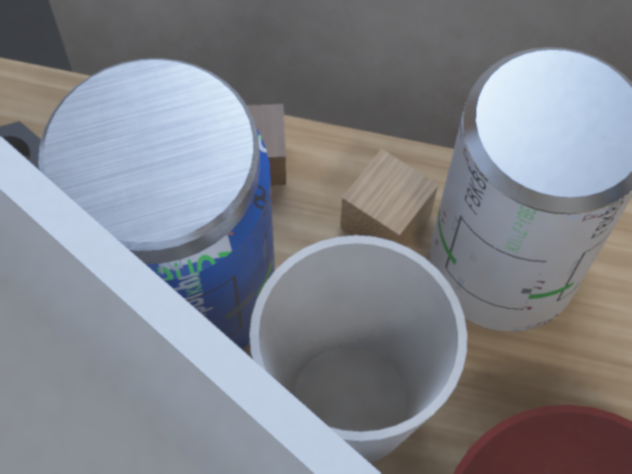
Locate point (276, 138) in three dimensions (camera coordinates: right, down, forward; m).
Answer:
(-0.017, -0.043, 0.484)

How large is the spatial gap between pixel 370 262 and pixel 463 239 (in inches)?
1.50

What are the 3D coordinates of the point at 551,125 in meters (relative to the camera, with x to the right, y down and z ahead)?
(0.080, -0.038, 0.378)

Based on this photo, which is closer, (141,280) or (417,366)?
(141,280)

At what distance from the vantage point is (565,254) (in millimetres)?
400

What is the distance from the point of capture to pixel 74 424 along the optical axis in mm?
453

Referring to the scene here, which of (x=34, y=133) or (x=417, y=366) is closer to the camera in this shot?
(x=417, y=366)

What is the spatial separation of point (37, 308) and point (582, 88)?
23.1 cm

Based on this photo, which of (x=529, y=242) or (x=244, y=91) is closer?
(x=529, y=242)

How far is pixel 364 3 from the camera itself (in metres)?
0.954

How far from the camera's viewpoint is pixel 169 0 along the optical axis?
101.4 cm

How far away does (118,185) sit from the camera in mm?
365

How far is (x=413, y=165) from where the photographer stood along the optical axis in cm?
51.0

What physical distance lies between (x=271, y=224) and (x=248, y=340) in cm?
6.8

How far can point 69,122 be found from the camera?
1.228ft

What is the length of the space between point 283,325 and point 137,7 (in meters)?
0.682

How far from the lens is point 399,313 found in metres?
0.431
